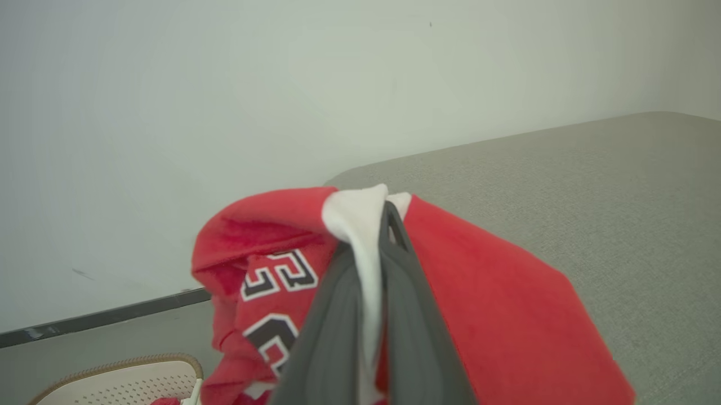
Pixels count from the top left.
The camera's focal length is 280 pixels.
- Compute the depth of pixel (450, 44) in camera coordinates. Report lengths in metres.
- 0.524m
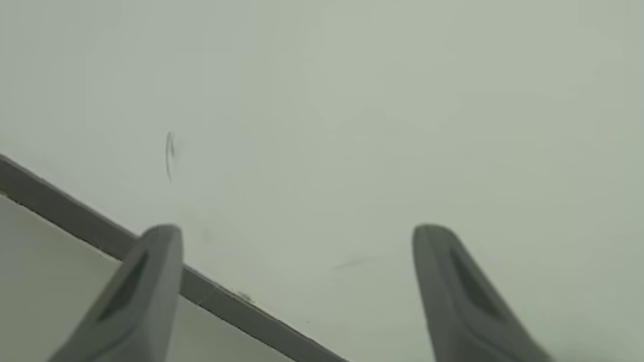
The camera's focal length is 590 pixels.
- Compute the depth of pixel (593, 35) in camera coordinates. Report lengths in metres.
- 0.527m
